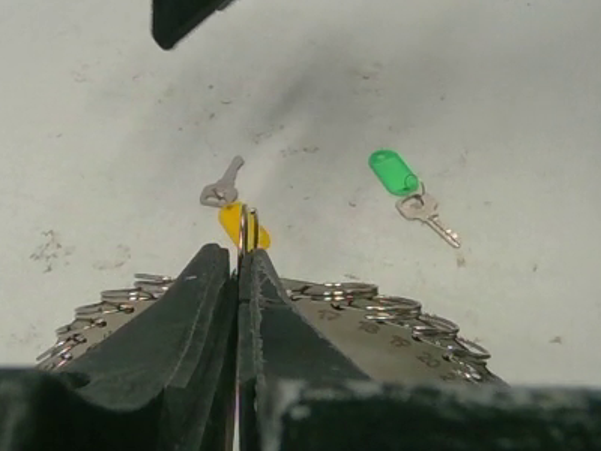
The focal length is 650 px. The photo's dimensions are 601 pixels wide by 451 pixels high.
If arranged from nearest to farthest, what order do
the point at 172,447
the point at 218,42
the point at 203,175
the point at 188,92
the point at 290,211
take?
the point at 172,447 < the point at 290,211 < the point at 203,175 < the point at 188,92 < the point at 218,42

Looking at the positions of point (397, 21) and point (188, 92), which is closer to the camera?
point (188, 92)

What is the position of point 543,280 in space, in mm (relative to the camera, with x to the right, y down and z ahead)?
(141, 31, 391)

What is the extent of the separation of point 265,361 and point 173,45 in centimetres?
27.2

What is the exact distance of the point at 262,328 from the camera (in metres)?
0.096

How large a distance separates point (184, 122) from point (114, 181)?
0.264 feet

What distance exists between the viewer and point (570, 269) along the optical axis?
0.396 metres

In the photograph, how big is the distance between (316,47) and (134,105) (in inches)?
6.75

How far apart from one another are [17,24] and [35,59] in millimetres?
83

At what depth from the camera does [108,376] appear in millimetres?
76

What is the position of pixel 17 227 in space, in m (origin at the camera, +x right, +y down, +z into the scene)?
(-0.198, 0.002, 0.443)

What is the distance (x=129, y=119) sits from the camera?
52.3 centimetres

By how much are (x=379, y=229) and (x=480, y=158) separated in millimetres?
100

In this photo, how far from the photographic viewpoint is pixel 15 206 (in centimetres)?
45.7

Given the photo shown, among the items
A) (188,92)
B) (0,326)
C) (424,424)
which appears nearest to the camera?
(424,424)

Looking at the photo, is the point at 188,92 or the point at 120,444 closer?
the point at 120,444

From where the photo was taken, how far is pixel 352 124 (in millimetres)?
501

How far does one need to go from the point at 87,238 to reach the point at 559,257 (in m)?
0.301

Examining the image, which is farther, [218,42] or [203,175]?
[218,42]

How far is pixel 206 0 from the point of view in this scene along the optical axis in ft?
1.010

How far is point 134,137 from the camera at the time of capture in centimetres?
50.5

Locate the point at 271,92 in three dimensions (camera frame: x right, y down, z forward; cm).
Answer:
(-2.5, -11.1, 53.8)

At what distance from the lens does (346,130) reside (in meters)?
0.496
